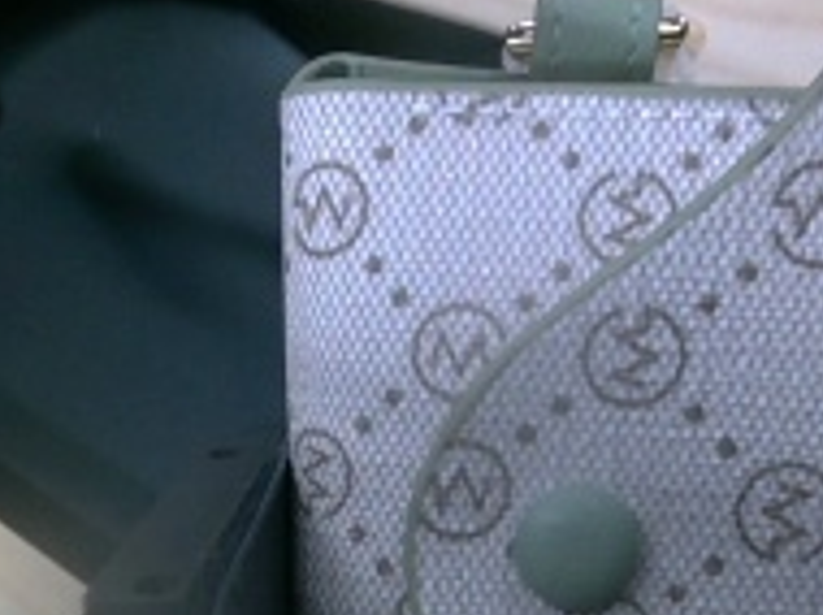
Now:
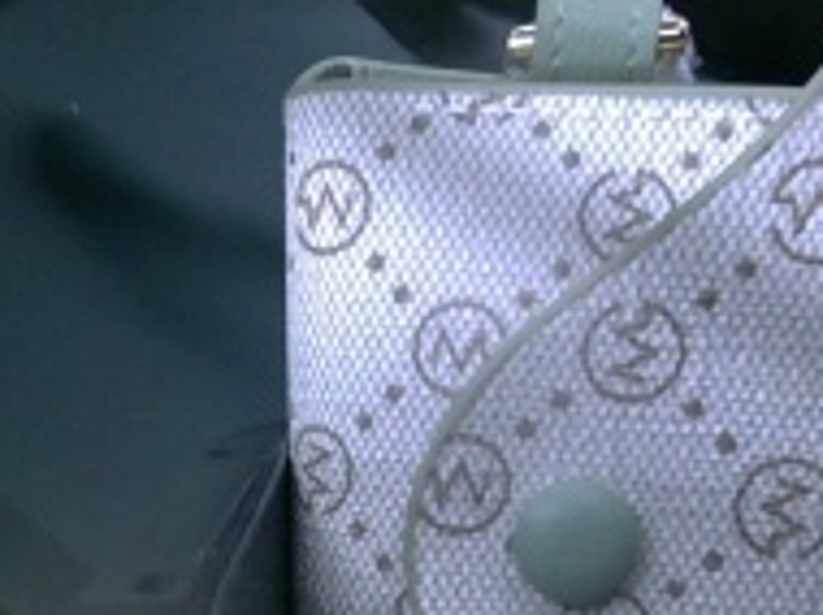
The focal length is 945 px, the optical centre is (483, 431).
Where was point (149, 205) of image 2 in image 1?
[162, 209]
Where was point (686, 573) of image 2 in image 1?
moved
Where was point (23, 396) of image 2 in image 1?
[69, 352]
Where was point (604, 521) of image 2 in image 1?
moved
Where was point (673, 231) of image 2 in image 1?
moved
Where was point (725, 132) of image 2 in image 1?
moved
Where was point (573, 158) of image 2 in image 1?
moved
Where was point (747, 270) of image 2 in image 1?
moved
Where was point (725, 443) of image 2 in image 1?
moved
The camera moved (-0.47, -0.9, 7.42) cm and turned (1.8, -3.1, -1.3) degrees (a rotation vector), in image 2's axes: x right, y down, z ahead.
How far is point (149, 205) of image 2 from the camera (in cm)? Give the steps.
Same point in image 1: (162, 209)
Lens distortion: small
Corrected for the turn = (162, 209) rotated by (-1.8, 3.1, 1.3) degrees = (225, 237)
Disparity in x = 225 - 149 = 76 px
Pixels from centre = 225 - 483 = -258 px
Depth = (focal length * move right - pixels from centre * move ahead) / disparity = (945 * (-0.47) - (-258) * 7.42) / 76 = (-444.15 - (-1914.36)) / 76 = 1470.21 / 76 = 19.3 cm
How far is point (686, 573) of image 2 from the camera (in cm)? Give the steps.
Same point in image 1: it moved, so can't triangulate
Estimated depth: about 7.9 cm
